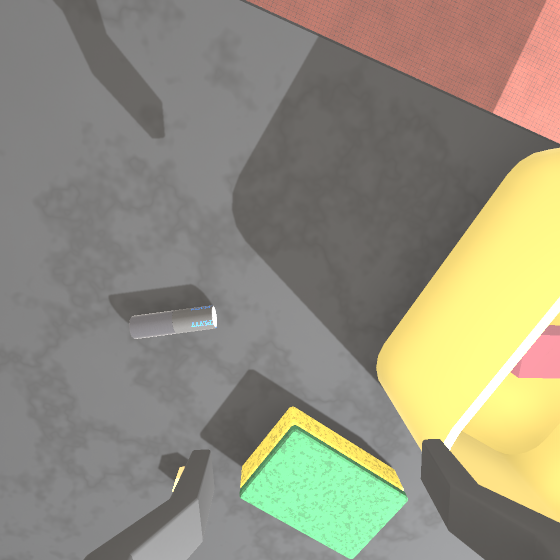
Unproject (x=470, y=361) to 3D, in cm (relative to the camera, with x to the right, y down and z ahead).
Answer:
(8.5, 3.6, 15.5)

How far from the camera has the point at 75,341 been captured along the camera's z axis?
8.70 inches

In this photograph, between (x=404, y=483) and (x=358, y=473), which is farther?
(x=404, y=483)

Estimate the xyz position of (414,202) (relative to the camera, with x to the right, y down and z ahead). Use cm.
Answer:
(8.1, -4.7, 20.8)

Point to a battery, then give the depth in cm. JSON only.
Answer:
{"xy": [173, 322], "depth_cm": 20.6}

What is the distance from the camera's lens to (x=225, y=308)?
8.64 inches

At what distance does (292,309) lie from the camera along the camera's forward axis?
221 millimetres

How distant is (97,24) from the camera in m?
0.181

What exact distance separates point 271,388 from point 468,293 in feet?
0.440

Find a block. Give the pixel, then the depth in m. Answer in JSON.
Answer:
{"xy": [541, 356], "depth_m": 0.212}

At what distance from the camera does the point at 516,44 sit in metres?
0.762

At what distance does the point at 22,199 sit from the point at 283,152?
0.153 metres

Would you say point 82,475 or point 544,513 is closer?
point 544,513

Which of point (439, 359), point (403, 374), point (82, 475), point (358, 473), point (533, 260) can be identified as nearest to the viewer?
point (533, 260)

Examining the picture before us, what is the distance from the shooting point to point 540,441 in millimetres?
247

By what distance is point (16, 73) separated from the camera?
18.5cm

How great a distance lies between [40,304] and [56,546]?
189 mm

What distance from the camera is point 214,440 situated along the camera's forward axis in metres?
0.241

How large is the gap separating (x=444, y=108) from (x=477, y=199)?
57 millimetres

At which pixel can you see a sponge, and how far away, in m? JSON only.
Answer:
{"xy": [321, 484], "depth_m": 0.221}
